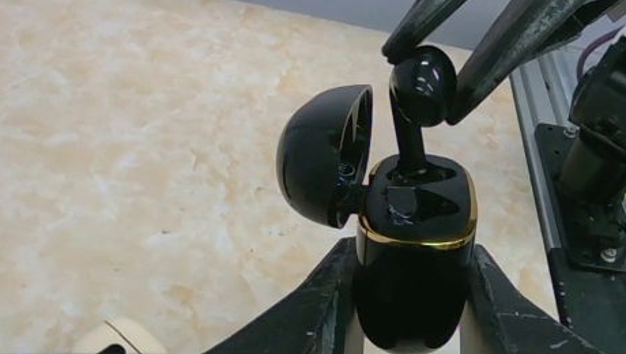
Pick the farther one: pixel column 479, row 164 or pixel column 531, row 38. Pixel column 479, row 164
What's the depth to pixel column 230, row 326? 40.0 cm
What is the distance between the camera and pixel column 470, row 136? 59.0 cm
